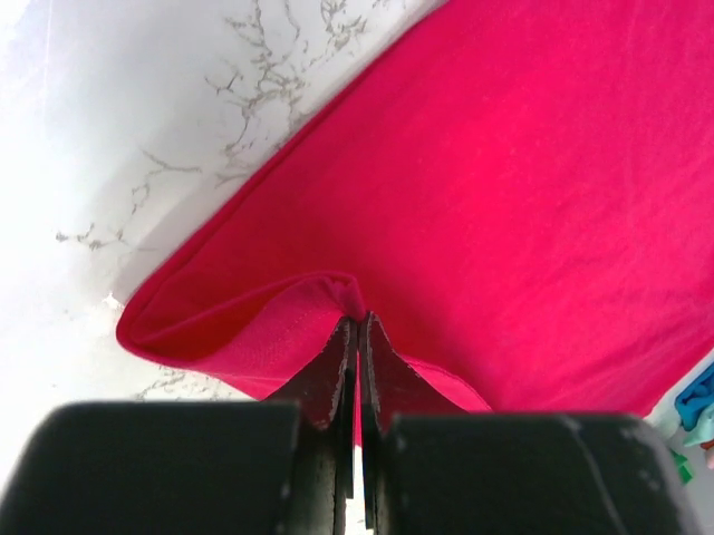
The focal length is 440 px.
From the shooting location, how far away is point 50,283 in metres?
0.153

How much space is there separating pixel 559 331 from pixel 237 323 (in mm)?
271

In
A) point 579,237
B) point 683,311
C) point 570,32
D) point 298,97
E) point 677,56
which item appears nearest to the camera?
point 298,97

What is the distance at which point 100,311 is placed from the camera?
167 millimetres

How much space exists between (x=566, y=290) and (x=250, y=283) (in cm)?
23.9

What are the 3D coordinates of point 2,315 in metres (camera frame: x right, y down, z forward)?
(-0.126, 0.016, 0.151)

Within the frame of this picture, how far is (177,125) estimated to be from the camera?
145 mm

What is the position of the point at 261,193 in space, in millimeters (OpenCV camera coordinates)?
(-40, -30, 171)

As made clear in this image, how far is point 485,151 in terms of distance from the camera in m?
0.213

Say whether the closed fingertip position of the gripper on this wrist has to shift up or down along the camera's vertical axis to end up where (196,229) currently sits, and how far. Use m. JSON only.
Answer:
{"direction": "up", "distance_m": 0.034}

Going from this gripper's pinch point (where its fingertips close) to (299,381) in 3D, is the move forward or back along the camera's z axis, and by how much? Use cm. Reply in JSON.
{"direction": "back", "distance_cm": 6.2}

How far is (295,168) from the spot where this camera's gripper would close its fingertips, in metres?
0.067

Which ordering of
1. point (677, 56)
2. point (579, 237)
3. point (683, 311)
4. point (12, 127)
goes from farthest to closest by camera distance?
point (683, 311) → point (579, 237) → point (677, 56) → point (12, 127)

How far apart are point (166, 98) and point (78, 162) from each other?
1.35 inches

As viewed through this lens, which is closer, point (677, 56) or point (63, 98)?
point (63, 98)

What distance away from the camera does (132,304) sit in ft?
0.560

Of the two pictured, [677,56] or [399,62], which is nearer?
[399,62]

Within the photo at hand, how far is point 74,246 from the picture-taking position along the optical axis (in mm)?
150

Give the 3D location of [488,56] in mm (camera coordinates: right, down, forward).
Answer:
(53, -91, 184)

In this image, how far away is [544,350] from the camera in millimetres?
361

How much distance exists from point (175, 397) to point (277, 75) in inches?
5.99

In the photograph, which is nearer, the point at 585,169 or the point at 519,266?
the point at 585,169

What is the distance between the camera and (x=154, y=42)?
130 millimetres

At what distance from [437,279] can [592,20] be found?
0.475 feet

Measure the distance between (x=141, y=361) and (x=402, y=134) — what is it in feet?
0.487

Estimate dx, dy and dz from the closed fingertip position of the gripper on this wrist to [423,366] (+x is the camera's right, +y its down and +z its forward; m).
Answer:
(0.041, 0.044, 0.134)

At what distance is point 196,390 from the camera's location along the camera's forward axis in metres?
0.210
